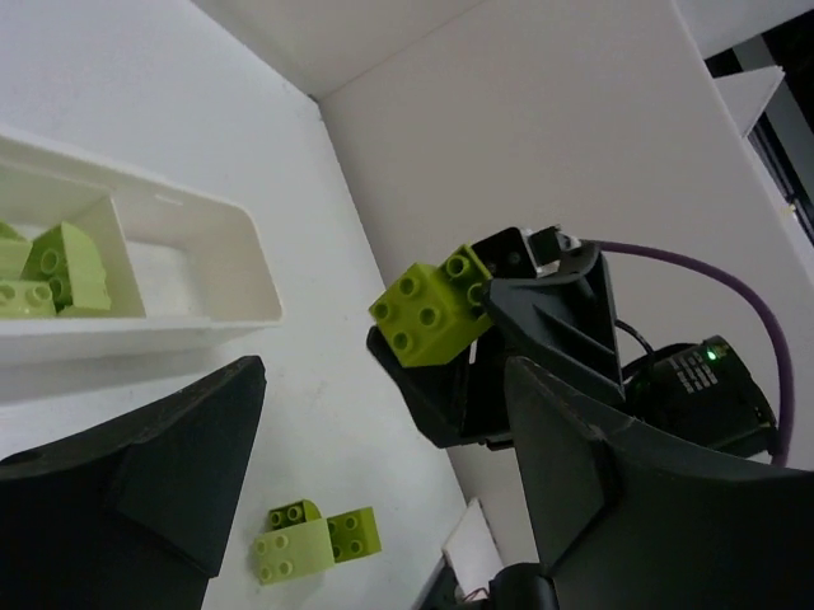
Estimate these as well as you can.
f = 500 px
How far are the fingers' ends from the yellow-green lego at x=427, y=317? Tell me briefly.
I'd put it at 51 mm.
The white tray at x=191, y=285 closer than 100 mm to the fingertips? True or false?
false
